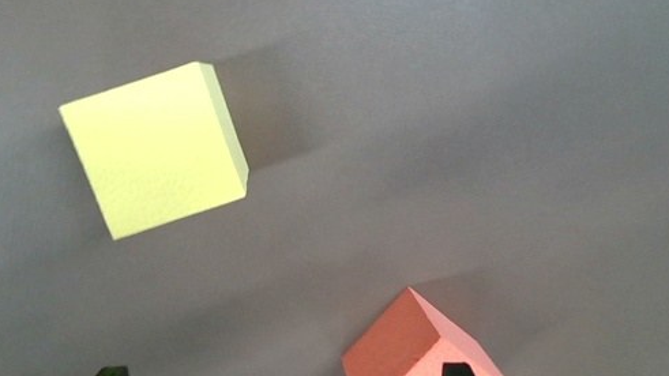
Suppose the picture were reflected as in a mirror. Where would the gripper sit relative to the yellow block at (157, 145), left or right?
left

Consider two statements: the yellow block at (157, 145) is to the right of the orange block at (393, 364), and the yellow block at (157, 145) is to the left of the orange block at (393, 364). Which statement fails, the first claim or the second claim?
the first claim

